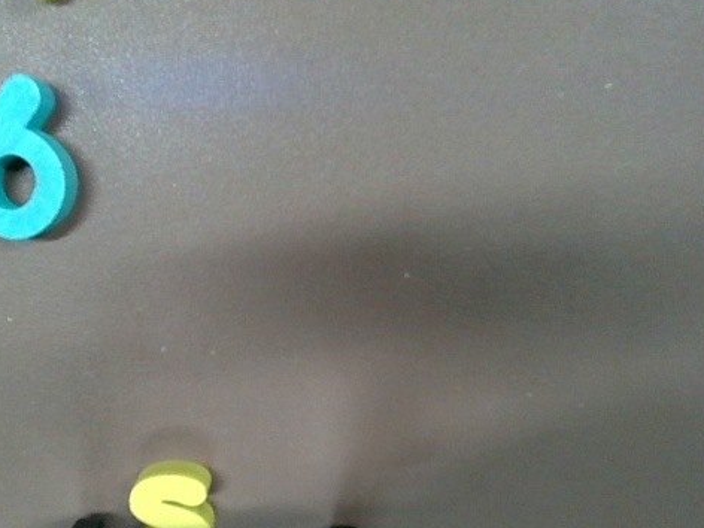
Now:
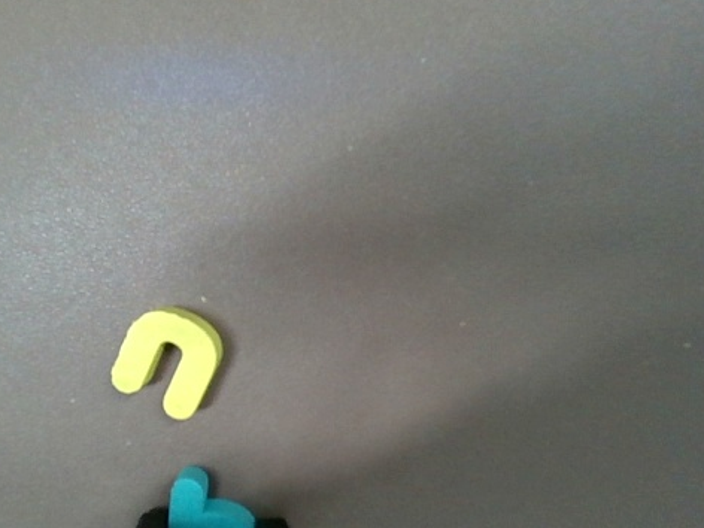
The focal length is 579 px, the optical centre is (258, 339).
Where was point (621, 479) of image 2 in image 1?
[493, 226]
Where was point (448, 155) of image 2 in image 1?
out of view
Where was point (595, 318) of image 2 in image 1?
[526, 22]
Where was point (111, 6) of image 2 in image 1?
out of view
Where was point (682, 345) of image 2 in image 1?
[603, 84]
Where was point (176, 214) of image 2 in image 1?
out of view
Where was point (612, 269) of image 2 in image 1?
out of view
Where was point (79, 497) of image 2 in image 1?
out of view
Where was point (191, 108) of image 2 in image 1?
out of view
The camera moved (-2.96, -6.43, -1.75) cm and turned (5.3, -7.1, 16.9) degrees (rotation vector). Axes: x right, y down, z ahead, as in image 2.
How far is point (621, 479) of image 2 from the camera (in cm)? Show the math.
In image 1: (493, 226)
Lens distortion: small
With the camera's turn undone = (493, 226) rotated by (-5.3, 7.1, -16.9) degrees = (537, 199)
Shift in y = 199 − 479 = -280 px
Pixels from centre = 199 − 339 = -140 px
Depth = (focal length × move down − pixels from centre × move ahead) ÷ shift = (579 × (-6.43) − (-140) × (-1.75)) ÷ (-280) = (-3722.97 − 245) ÷ (-280) = -3967.97 ÷ (-280) = 14.2 cm
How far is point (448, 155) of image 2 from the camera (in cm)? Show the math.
In image 1: out of view, so can't triangulate
Estimated depth ≈ 13.1 cm
